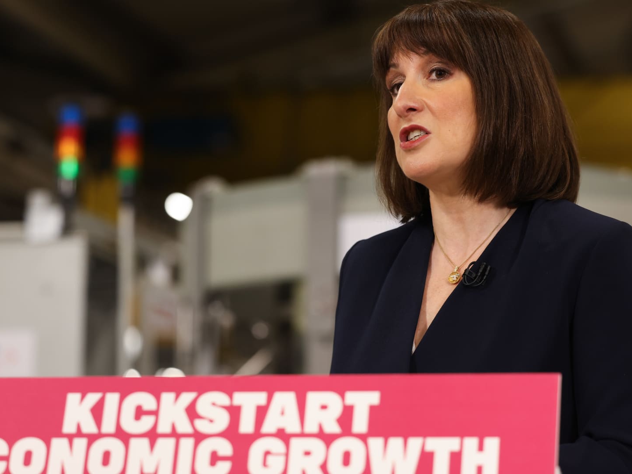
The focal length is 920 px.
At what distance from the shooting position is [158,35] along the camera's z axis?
26.5 ft

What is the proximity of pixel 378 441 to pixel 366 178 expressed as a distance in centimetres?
232

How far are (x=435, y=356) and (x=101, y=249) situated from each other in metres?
2.34

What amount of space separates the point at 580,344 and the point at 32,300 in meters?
2.17

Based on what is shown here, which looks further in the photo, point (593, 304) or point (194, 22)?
point (194, 22)

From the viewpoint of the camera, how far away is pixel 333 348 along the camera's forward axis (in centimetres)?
91

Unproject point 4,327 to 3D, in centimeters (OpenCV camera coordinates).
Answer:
(-90, 26, 266)

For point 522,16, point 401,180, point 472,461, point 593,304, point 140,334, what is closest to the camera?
point 472,461

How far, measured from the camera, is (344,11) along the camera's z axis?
805 cm

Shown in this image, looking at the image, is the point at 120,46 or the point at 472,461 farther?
the point at 120,46

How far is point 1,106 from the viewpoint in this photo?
7.55m

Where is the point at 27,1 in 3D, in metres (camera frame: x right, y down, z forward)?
(-2.02, -1.65, 6.43)

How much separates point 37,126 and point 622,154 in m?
5.01

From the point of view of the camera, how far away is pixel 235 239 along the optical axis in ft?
10.7

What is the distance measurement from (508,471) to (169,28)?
25.3ft

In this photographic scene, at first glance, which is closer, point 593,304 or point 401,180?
point 593,304

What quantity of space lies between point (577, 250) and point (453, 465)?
0.24 metres

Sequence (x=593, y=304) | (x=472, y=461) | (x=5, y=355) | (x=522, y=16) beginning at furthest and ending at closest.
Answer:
(x=522, y=16), (x=5, y=355), (x=593, y=304), (x=472, y=461)

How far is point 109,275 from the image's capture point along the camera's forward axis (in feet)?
10.2

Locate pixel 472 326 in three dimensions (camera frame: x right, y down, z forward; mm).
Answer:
(136, 77, 797)

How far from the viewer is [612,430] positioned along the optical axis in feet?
2.36

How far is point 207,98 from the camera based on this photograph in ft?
27.6

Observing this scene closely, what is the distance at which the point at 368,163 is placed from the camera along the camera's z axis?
8.38m
